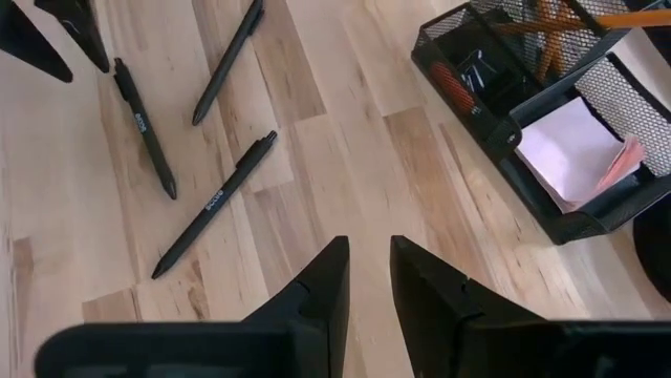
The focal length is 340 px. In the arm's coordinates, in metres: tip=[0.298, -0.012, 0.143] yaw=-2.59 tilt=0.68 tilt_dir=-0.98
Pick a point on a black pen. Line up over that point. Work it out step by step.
Black pen: pixel (122, 77)
Spot straight below the gripper: (363, 279)
Error right in the image ≈ -0.207 m
Error up in the image ≈ 0.168 m
Image right, in the arm's axes = (cos(yaw), sin(yaw)) = (cos(-2.59), sin(-2.59)) = (-0.852, -0.524)
Image up, in the arm's axes = (-sin(yaw), cos(yaw)) = (0.524, -0.852)
Move = error right · image right + error up · image up = -0.207 · (-0.852, -0.524) + 0.168 · (0.524, -0.852) = (0.264, -0.035) m
New position = tip + move = (0.298, -0.012) + (0.264, -0.035) = (0.562, -0.047) m
Distance to move = √(0.264² + (-0.035)²) = 0.266 m
Lined up already (within 0.02 m)? 0.266 ≥ 0.02, so no
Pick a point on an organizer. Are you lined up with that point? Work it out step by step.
Organizer: pixel (467, 40)
Spot straight below the gripper: (363, 279)
Error right in the image ≈ 0.093 m
Error up in the image ≈ 0.200 m
Image right, in the arm's axes = (cos(yaw), sin(yaw)) = (cos(-2.59), sin(-2.59)) = (-0.852, -0.524)
Image up, in the arm's axes = (-sin(yaw), cos(yaw)) = (0.524, -0.852)
Move = error right · image right + error up · image up = 0.093 · (-0.852, -0.524) + 0.200 · (0.524, -0.852) = (0.026, -0.219) m
New position = tip + move = (0.298, -0.012) + (0.026, -0.219) = (0.324, -0.231) m
Distance to move = √(0.026² + (-0.219)²) = 0.221 m
Lined up (within 0.02 m)? 0.221 ≥ 0.02, so no
